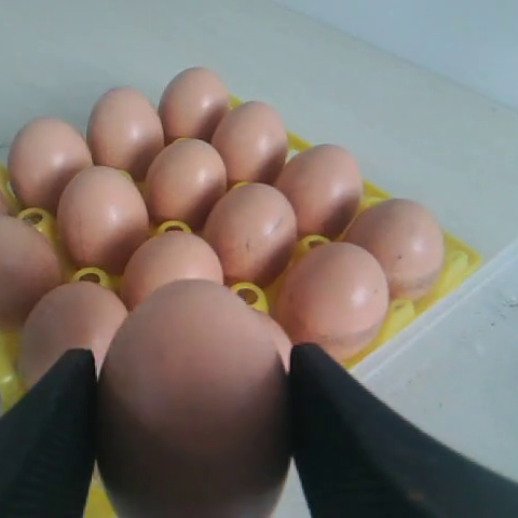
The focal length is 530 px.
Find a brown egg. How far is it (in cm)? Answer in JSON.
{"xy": [193, 421], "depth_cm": 9.3}
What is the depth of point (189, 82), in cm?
30.4
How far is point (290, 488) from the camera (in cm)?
22.1
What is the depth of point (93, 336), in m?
0.185
